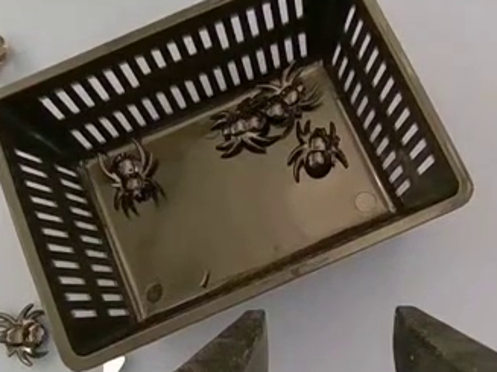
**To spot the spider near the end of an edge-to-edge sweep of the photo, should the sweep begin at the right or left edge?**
right

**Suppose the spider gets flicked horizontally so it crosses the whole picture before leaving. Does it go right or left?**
right

